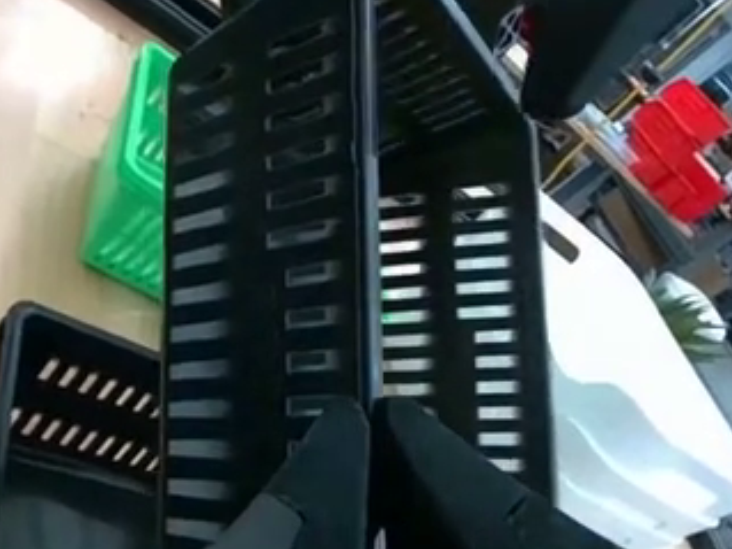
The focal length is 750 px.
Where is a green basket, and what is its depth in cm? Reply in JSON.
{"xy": [125, 207], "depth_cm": 30.2}
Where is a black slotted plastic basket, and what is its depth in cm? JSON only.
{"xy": [269, 219], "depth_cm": 13.2}
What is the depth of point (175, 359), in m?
0.141
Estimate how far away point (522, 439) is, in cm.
19.1
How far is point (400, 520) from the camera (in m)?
0.085
